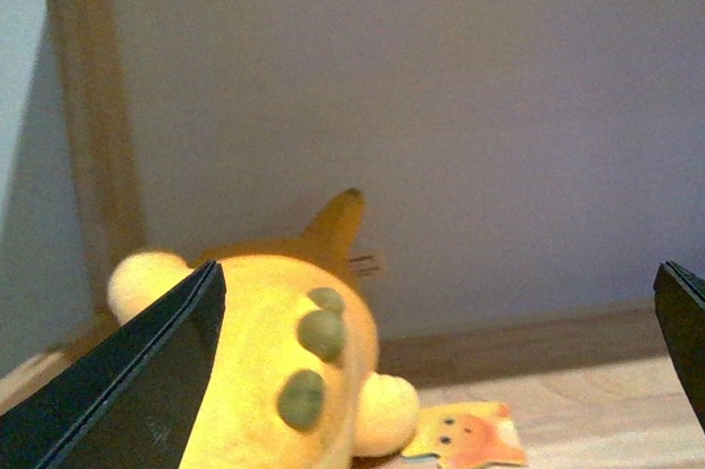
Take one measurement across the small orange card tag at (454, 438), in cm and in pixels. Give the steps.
Real span ~ 7.1 cm
Edge pixels: (407, 444), (517, 431)
Span in the image = sqrt((517 - 407)**2 + (444 - 431)**2) = 111 px
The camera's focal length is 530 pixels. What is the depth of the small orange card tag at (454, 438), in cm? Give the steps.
Depth = focal length * real span / span in the image = 530 * 7.1 / 111 = 33.9 cm
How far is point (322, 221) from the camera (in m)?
0.444
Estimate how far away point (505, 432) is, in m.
0.333
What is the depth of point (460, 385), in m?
0.395
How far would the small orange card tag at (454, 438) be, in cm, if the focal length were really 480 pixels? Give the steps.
Depth = focal length * real span / span in the image = 480 * 7.1 / 111 = 30.7 cm
